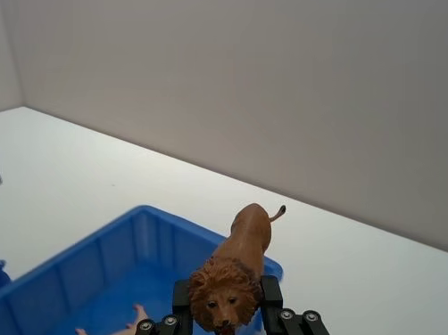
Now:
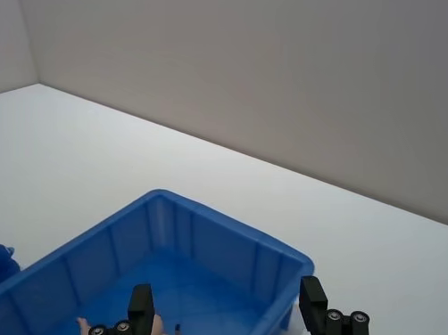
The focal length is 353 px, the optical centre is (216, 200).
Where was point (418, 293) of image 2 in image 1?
[378, 296]
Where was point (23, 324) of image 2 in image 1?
[17, 329]
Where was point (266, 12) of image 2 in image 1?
[240, 45]
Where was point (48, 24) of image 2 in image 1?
[35, 50]
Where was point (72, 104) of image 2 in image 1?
[57, 126]
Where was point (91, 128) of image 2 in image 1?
[76, 149]
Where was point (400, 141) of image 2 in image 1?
[361, 161]
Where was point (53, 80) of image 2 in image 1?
[38, 102]
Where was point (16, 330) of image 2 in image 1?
out of view
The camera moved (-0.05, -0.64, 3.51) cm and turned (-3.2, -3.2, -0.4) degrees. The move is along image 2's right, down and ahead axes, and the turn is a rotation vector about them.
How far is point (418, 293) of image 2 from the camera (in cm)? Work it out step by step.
In image 1: (378, 296)
Lens distortion: small
Corrected for the turn = (378, 296) rotated by (3.2, 3.2, 0.4) degrees = (399, 279)
Parallax in x = 399 - 418 = -19 px
Pixels from centre = 399 - 216 = 183 px
Depth = (focal length * move right - pixels from centre * move ahead) / parallax = (353 * (-0.05) - 183 * 3.51) / (-19) = (-17.65 - 642.33) / (-19) = -659.98 / (-19) = 34.7 cm
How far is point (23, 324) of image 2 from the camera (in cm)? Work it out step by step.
In image 1: (17, 329)
Lens distortion: small
Corrected for the turn = (17, 329) rotated by (3.2, 3.2, 0.4) degrees = (45, 302)
Parallax in x = 45 - 23 = 22 px
Pixels from centre = 45 - 216 = -171 px
Depth = (focal length * move right - pixels from centre * move ahead) / parallax = (353 * (-0.05) - (-171) * 3.51) / 22 = (-17.65 - (-600.21)) / 22 = 582.56 / 22 = 26.5 cm
